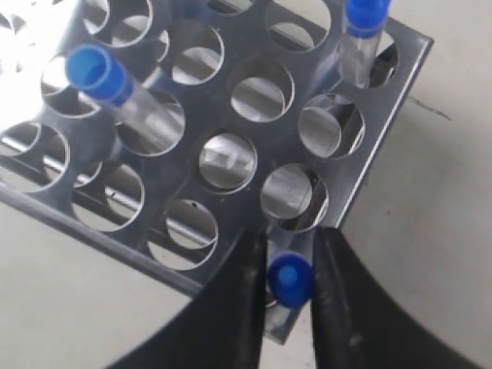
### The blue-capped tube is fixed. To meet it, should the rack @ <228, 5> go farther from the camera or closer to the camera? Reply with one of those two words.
closer

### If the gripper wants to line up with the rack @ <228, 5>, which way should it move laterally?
left

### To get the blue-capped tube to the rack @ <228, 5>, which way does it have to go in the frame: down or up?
up

